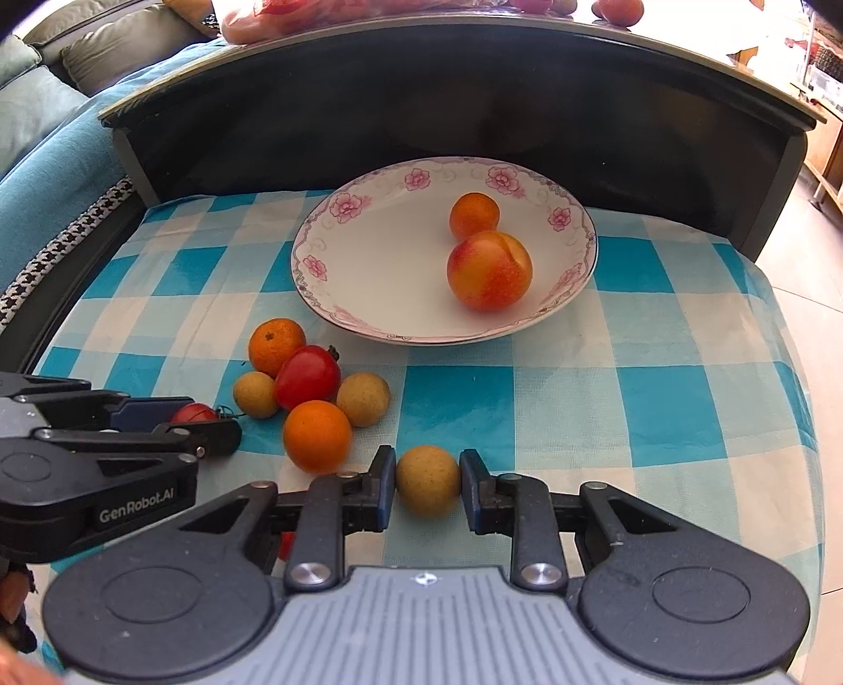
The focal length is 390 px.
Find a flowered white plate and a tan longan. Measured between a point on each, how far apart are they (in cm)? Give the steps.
Flowered white plate: at (368, 274), depth ~ 23.9 cm
Tan longan: at (427, 480), depth ~ 12.8 cm
Difference across the image ~ 10.2 cm
Depth difference = 23.9 - 12.8 = 11.1 cm
Straight-line distance = sqrt(difference across the image**2 + depth difference**2) = sqrt(10.2**2 + 11.1**2) = 15.1 cm
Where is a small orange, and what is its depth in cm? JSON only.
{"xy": [474, 214], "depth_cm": 22.4}
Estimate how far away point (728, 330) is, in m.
0.190
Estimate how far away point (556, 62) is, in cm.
18.5
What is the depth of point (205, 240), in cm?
30.0
